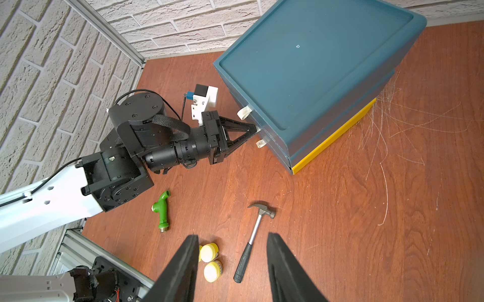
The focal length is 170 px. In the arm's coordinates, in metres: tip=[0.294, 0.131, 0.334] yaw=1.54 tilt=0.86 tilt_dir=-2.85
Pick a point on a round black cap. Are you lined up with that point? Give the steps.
Round black cap: pixel (141, 107)
Spot straight below the gripper: (283, 220)
Error right in the picture ~ -0.151 m
Error up in the picture ~ 0.139 m
Picture right, in the arm's axes = (cos(yaw), sin(yaw)) = (cos(1.54), sin(1.54)) = (0.031, 1.000)
Picture up, in the arm's axes = (-sin(yaw), cos(yaw)) = (-1.000, 0.031)
Move = error right * picture right + error up * picture up = -0.151 * (0.031, 1.000) + 0.139 * (-1.000, 0.031) = (-0.144, -0.147) m
New position = tip + move = (0.294, 0.131) + (-0.144, -0.147) = (0.150, -0.016) m
Length of the move = sqrt((-0.144)**2 + (-0.147)**2) = 0.206 m
Lined up (within 0.02 m)? 0.206 >= 0.02, so no
